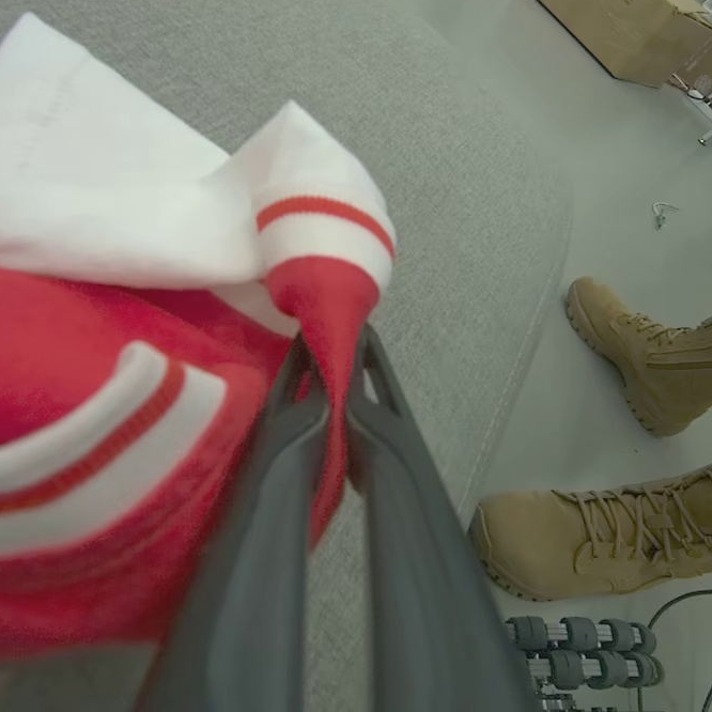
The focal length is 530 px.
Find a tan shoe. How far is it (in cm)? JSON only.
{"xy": [563, 544], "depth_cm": 55.5}
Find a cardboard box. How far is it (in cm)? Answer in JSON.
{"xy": [625, 10], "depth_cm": 180.2}
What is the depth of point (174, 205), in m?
0.116
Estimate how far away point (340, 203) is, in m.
0.097
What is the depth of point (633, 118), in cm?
175.7
